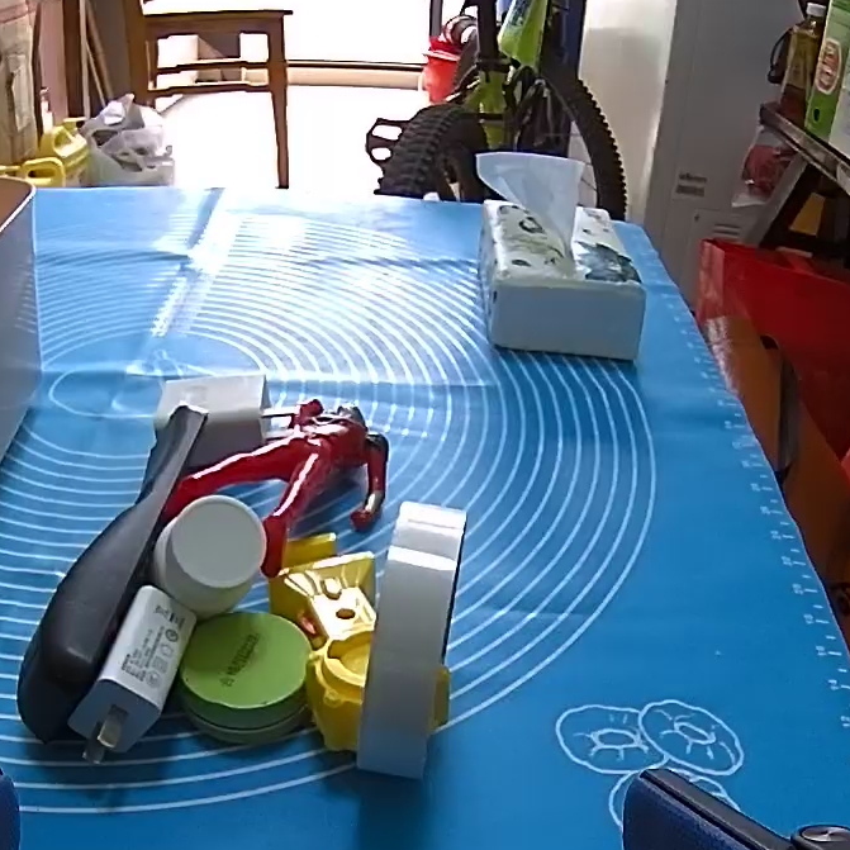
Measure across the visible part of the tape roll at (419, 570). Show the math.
Actual size ≈ 8.0 cm
Edges: (389, 775), (429, 505)
Size in the image = sqrt((429 - 389)^2 + (775 - 505)^2) = 273 px
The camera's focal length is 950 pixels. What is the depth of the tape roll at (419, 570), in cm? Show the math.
Distance from the camera = focal length * actual size / size in the image = 950 * 8.0 / 273 = 27.8 cm
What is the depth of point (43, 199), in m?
0.74
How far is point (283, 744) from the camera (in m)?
0.32
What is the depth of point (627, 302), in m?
0.51
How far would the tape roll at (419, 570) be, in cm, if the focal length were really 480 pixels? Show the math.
Distance from the camera = focal length * actual size / size in the image = 480 * 8.0 / 273 = 14.1 cm
